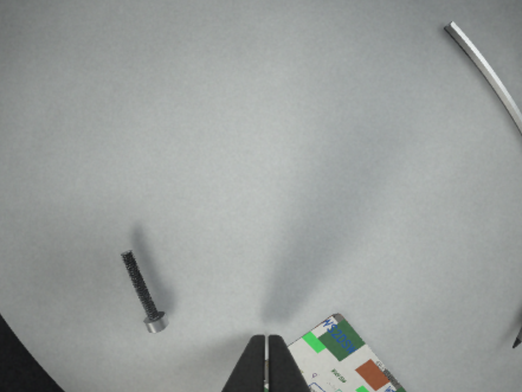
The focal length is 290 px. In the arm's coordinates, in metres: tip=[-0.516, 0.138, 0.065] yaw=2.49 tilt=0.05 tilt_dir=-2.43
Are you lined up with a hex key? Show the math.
Hex key: at (501, 91)
Spot straight below the gripper: (266, 332)
Gap right in the image ≈ 0.102 m
Gap up in the image ≈ 0.103 m
Image right, in the arm's axes = (cos(yaw), sin(yaw)) = (cos(2.49), sin(2.49)) = (-0.795, 0.606)
Image up, in the arm's axes = (-sin(yaw), cos(yaw)) = (-0.606, -0.795)
Move = gap right × image right + gap up × image up = 0.102 × (-0.795, 0.606) + 0.103 × (-0.606, -0.795) = (-0.144, -0.020) m
Goal = tip + move = (-0.516, 0.138) + (-0.144, -0.020) = (-0.660, 0.118) m
Distance to move = √((-0.144)² + (-0.020)²) = 0.145 m
Lined up (within 0.02 m)? 0.145 ≥ 0.02, so no
